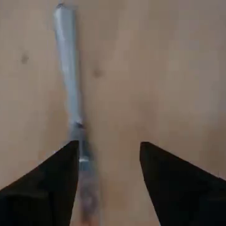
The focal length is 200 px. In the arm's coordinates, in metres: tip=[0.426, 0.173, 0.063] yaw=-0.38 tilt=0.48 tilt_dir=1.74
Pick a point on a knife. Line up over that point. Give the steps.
Knife: pixel (70, 94)
Where the gripper would land: (121, 143)
Gap right in the image ≈ -0.043 m
Gap up in the image ≈ 0.041 m
Image right, in the arm's axes = (cos(yaw), sin(yaw)) = (cos(-0.38), sin(-0.38)) = (0.929, -0.371)
Image up, in the arm's axes = (-sin(yaw), cos(yaw)) = (0.371, 0.929)
Move = gap right × image right + gap up × image up = -0.043 × (0.929, -0.371) + 0.041 × (0.371, 0.929) = (-0.025, 0.054) m
Target = tip + move = (0.426, 0.173) + (-0.025, 0.054) = (0.401, 0.227) m
Length of the move = √((-0.025)² + 0.054²) = 0.060 m
Lined up before moving (within 0.02 m)? 0.060 ≥ 0.02, so no
